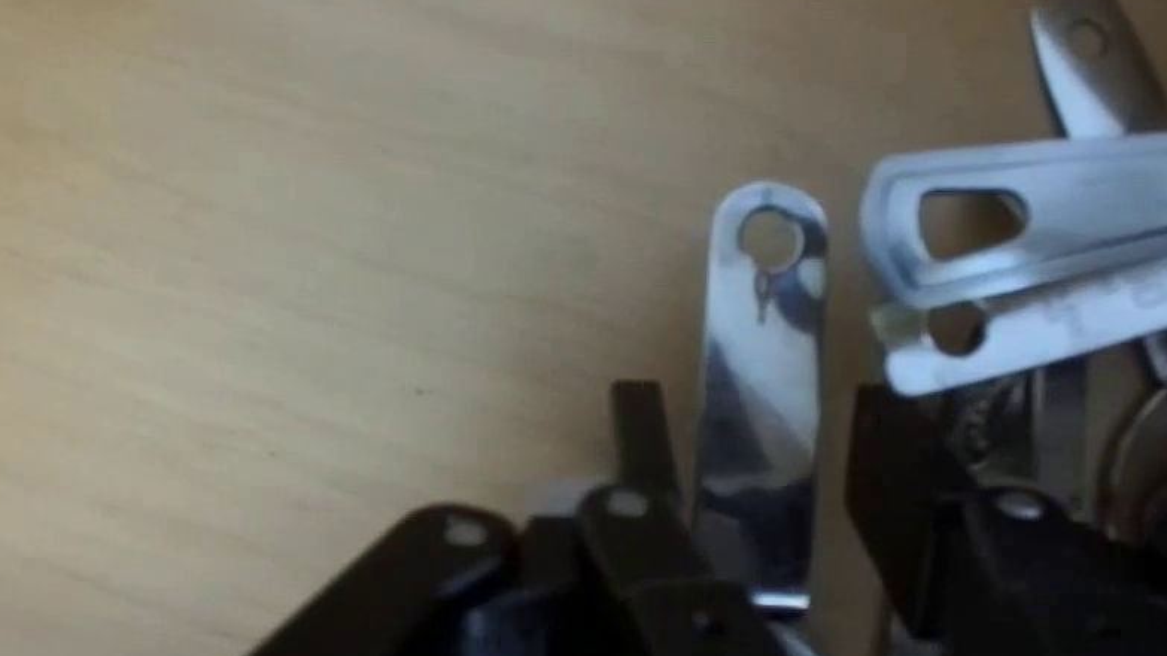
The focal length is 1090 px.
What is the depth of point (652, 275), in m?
0.19
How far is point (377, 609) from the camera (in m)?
0.10
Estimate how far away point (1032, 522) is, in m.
0.12
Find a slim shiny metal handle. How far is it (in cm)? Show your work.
Pixel: (757, 433)
Endpoints: (701, 394), (820, 401)
Size in the image = √((820 − 701)² + (401 − 394)²) = 119 px
Physical size ≈ 1.8 cm
Depth = focal length × physical size ÷ size in the image = 1090 × 1.8 ÷ 119 = 16.5 cm
